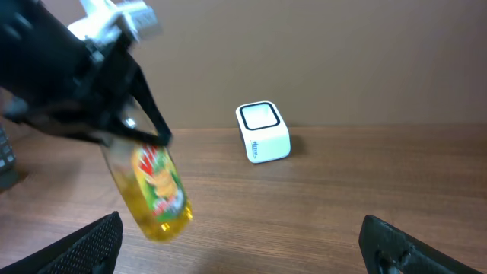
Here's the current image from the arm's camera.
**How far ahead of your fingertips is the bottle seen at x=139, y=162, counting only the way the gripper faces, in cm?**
11.7 cm

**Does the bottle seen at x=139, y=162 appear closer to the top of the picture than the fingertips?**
yes

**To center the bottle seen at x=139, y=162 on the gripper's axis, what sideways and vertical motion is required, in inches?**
left by 3.6 in / down by 1.6 in

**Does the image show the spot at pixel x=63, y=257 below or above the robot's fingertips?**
below

